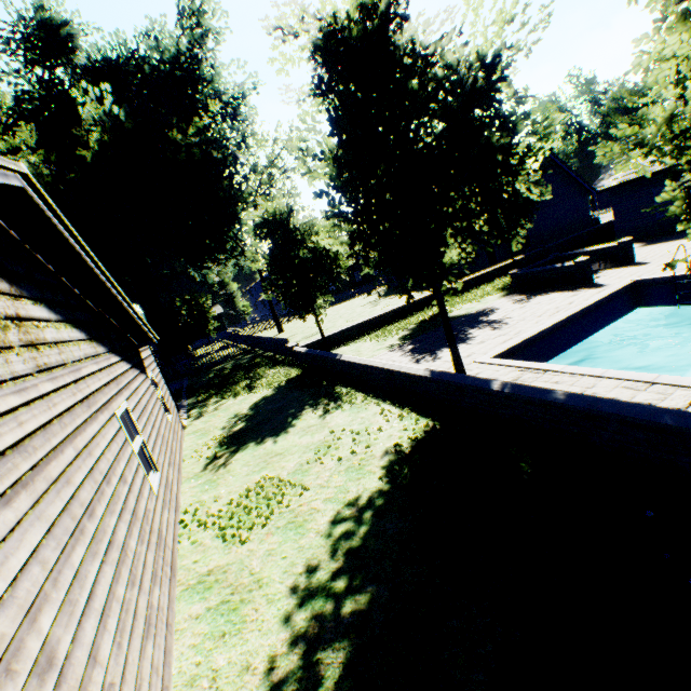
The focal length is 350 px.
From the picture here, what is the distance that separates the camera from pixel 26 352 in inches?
141

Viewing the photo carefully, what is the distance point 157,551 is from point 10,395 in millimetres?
3118

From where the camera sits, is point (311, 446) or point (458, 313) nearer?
point (311, 446)

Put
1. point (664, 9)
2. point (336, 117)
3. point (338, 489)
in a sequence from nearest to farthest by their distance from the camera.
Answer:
point (664, 9) → point (338, 489) → point (336, 117)

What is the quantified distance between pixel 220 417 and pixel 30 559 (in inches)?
431

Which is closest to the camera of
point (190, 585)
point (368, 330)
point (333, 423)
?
point (190, 585)

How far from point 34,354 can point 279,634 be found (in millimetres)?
4056

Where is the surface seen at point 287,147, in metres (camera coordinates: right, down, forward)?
(-1.32, -4.54, 7.91)

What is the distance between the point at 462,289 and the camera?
883 inches

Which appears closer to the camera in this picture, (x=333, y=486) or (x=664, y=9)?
(x=664, y=9)

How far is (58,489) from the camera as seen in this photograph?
3.11 meters

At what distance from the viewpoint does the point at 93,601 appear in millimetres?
2912

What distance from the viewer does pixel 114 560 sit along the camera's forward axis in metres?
3.57

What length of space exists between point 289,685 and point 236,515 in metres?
3.38

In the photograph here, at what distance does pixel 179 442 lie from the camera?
10695 millimetres

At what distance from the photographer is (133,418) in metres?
6.54

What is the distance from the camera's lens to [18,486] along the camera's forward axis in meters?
2.60

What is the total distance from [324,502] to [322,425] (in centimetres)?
325

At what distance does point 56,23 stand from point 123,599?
46.2m

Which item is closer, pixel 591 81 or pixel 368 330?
pixel 368 330

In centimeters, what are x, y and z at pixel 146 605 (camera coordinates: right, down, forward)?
(-222, 289, 385)

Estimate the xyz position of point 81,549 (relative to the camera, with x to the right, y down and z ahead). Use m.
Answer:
(-2.34, 1.81, 3.07)

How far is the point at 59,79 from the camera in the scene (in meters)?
34.2
